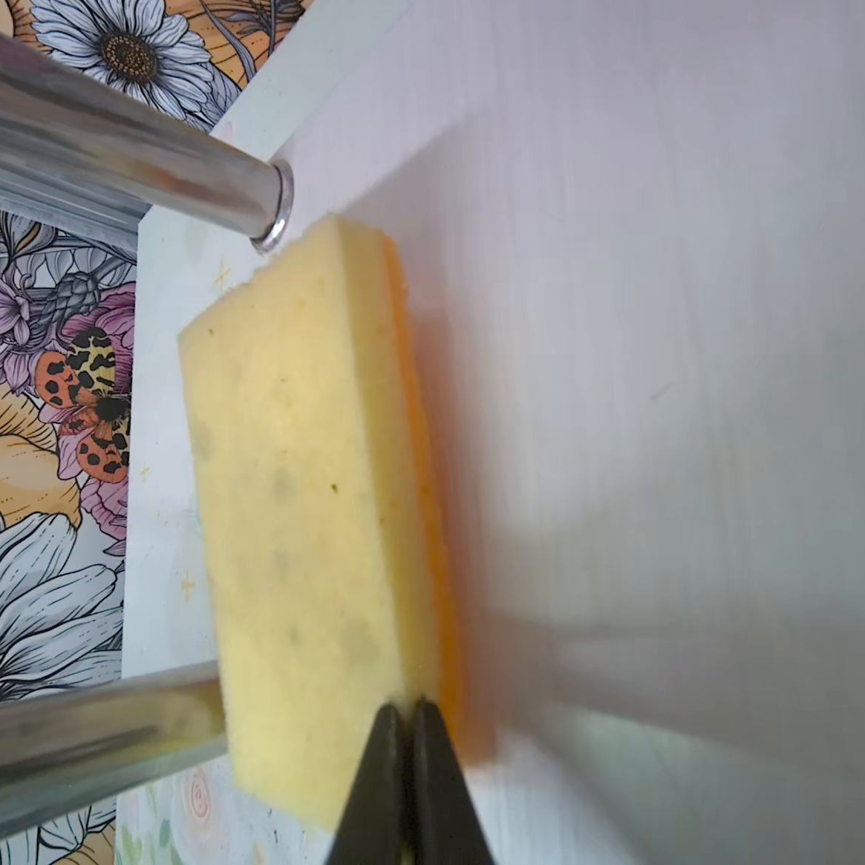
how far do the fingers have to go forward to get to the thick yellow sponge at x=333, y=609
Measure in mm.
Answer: Approximately 15 mm.
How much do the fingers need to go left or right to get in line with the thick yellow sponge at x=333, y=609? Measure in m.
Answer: Left by 0.016 m.
